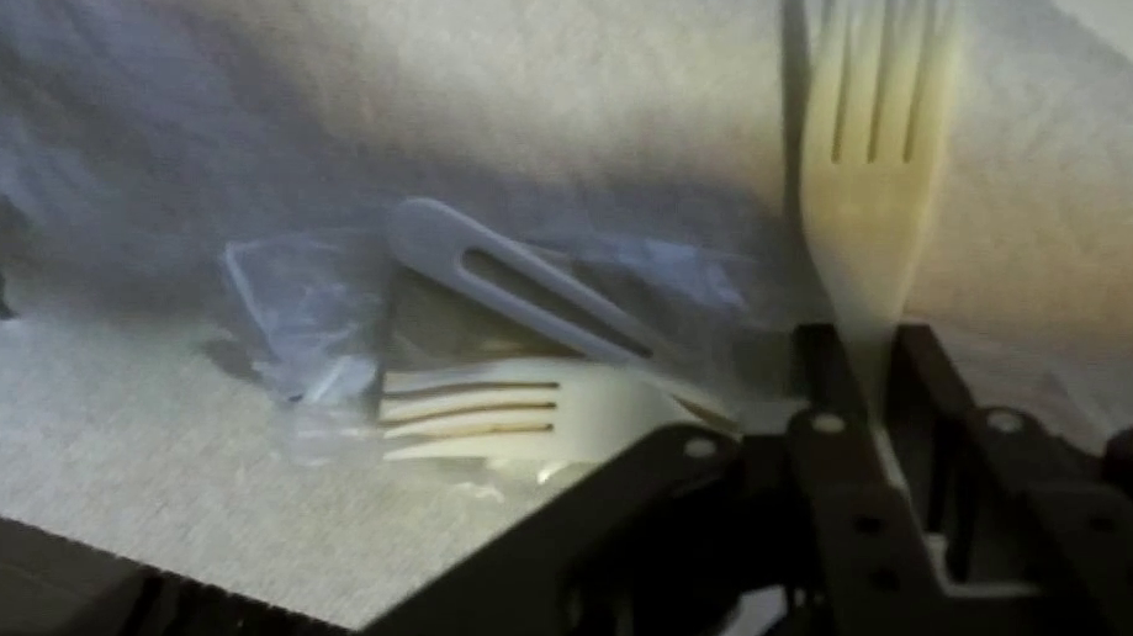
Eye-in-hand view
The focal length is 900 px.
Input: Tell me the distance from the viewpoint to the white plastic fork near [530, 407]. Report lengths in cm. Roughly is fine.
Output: 15 cm
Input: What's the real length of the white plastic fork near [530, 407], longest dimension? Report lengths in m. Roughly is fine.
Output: 0.05 m
